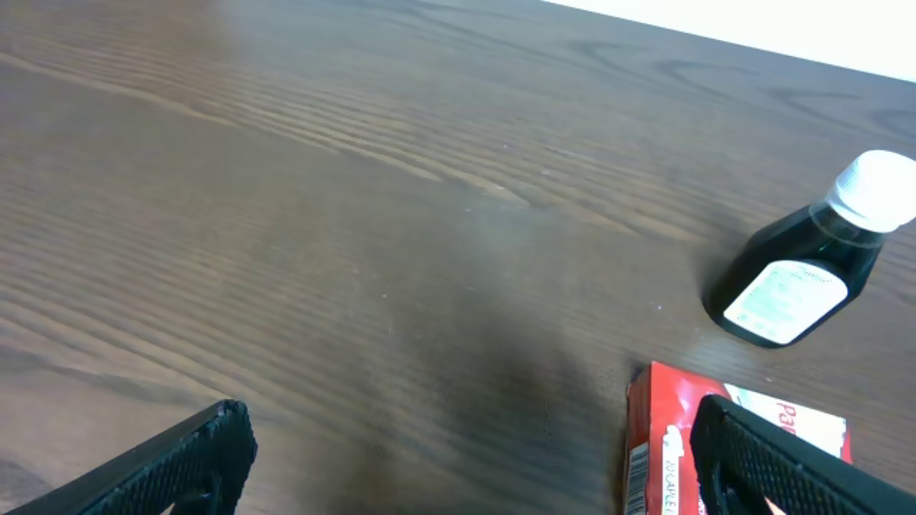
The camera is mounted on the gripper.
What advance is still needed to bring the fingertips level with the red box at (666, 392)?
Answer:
3.4in.
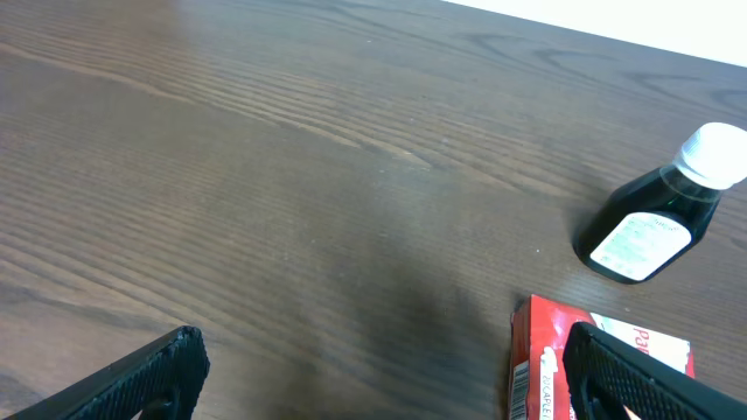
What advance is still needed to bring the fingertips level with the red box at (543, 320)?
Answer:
3.4in.
